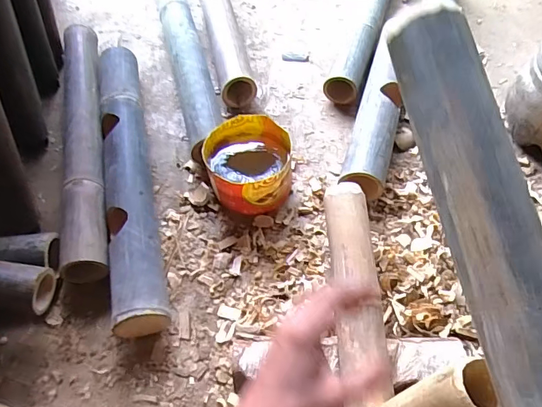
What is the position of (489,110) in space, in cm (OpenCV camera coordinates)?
(16.0, -6.8, 32.1)

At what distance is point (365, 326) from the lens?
53.7 centimetres

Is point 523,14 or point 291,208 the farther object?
point 523,14

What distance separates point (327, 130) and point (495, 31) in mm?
527

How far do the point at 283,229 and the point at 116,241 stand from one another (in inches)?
10.44

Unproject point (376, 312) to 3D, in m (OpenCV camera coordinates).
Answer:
(0.132, 0.136, 0.546)

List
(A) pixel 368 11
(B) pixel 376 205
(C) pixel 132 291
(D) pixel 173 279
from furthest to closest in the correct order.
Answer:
(A) pixel 368 11, (B) pixel 376 205, (D) pixel 173 279, (C) pixel 132 291

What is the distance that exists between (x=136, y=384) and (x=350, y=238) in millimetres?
356

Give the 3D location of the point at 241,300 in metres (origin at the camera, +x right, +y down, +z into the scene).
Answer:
(-0.045, 0.148, 0.666)

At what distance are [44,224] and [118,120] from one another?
21.4 cm

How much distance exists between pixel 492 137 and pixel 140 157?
21.87 inches

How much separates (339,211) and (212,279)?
0.23 meters

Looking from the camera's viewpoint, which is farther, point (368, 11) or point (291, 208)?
point (368, 11)

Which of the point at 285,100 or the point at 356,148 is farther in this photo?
the point at 285,100

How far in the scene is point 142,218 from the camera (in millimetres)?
659

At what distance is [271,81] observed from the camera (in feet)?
3.02

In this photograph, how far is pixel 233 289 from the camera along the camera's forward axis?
67.8 centimetres

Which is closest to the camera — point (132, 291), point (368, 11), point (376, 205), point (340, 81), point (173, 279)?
point (132, 291)

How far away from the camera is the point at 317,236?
2.345ft

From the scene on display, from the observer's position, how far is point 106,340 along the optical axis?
634mm

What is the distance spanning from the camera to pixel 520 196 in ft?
0.98

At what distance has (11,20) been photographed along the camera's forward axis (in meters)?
0.68

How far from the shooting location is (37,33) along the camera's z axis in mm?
797
